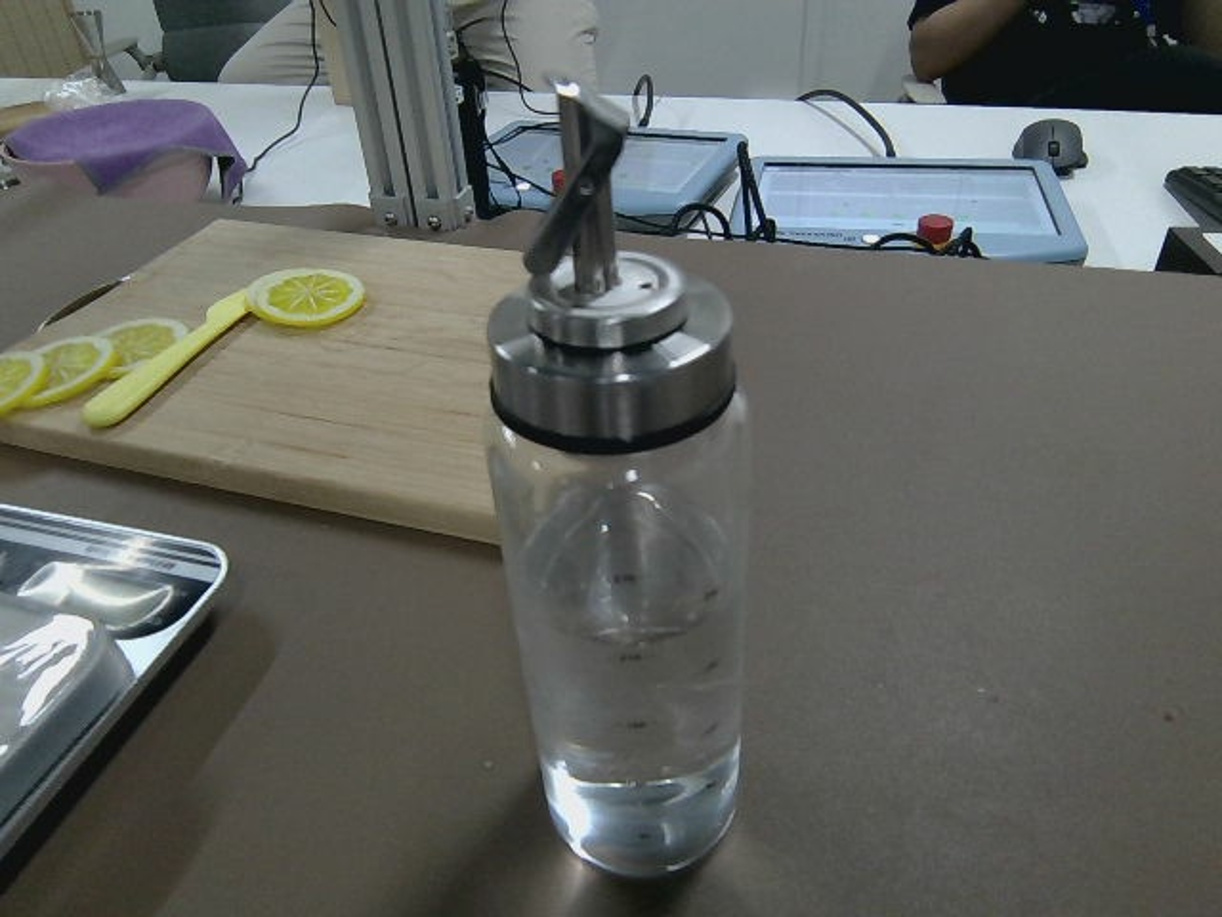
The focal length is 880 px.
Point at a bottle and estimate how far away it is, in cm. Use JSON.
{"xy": [613, 591], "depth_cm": 18.9}
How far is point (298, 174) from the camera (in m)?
1.040
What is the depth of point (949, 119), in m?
1.079
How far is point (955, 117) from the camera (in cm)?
108.4
